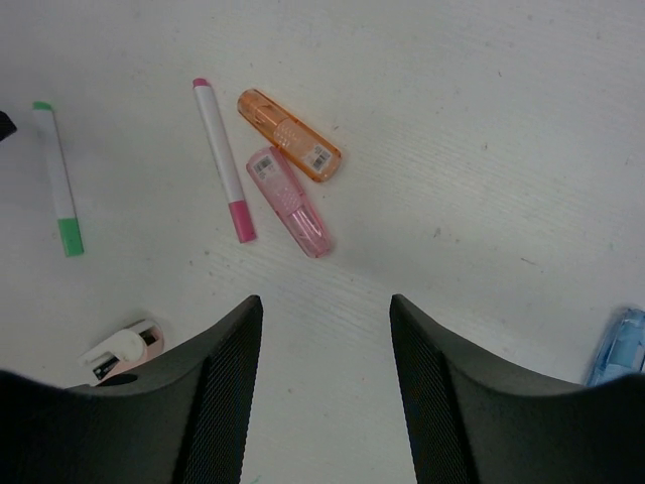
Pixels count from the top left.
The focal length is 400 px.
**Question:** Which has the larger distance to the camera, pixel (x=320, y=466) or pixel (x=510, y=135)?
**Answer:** pixel (x=320, y=466)

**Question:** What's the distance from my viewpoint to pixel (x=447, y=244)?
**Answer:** 10.7 inches

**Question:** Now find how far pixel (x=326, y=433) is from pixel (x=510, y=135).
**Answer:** 9.8 inches

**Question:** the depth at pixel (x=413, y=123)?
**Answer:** 10.6 inches

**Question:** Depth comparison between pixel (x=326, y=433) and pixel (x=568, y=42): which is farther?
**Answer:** pixel (x=326, y=433)

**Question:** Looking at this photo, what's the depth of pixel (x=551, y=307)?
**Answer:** 10.4 inches

